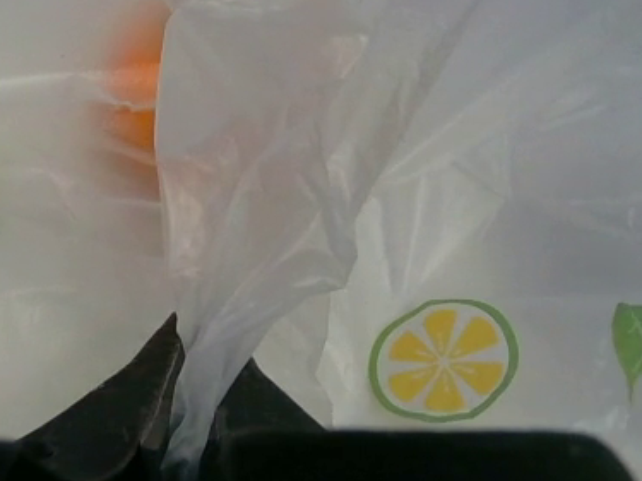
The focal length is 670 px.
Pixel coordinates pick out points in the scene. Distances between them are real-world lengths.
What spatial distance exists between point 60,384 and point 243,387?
0.578ft

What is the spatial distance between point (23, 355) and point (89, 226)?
5.8 centimetres

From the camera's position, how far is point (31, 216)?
0.853 feet

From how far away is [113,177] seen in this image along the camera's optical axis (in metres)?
0.27

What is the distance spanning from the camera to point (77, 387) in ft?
0.81

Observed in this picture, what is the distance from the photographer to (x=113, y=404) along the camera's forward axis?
88 mm

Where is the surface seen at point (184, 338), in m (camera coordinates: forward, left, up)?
(0.124, 0.026, -0.019)

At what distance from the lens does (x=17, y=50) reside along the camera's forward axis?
27.0cm

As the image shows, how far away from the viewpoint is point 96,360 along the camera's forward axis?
25.6 cm

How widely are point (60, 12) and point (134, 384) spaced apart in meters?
0.23

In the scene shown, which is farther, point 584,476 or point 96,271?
point 96,271

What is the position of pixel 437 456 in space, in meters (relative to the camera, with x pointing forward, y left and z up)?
(0.035, -0.006, -0.011)

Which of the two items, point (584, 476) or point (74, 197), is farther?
point (74, 197)

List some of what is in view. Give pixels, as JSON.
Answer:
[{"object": "orange fruit", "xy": [137, 89]}, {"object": "bag", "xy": [250, 173]}]

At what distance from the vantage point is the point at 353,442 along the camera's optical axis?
0.04 meters

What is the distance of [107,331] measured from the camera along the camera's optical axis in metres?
0.26

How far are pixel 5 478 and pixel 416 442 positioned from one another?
23 millimetres
